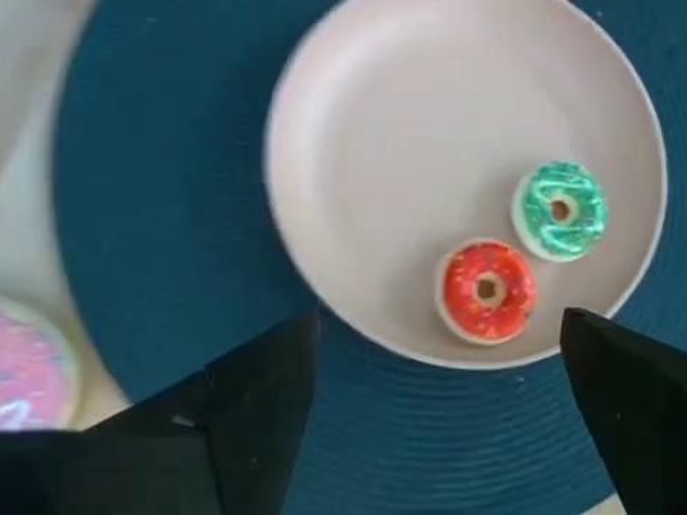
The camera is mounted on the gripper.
Prompt: With x increasing rightward, is the step dx from the red donut near (487, 288) to the image centre positive?
A) no
B) yes
Response: A

Prompt: Tapping the pink-frosted donut near (13, 359) on its right side as the camera sees it: will that move the pink-frosted donut near (13, 359) away from the tiny green donut near (560, 202)?
A) no
B) yes
Response: B

Prompt: For a narrow frame that holds only half the photo, left or right, which half should go in so the pink-frosted donut near (13, 359) is included?
A) left
B) right
Response: A

